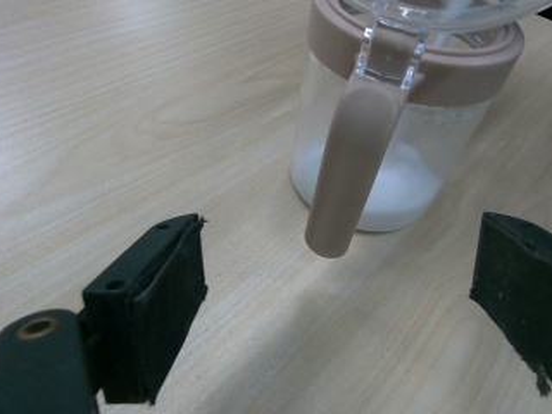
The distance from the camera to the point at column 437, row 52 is 11 cm.
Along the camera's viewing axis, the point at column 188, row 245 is 9 cm out.
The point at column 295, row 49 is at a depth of 29 cm.
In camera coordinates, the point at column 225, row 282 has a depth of 16 cm.
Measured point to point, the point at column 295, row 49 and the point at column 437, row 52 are 20 cm apart.
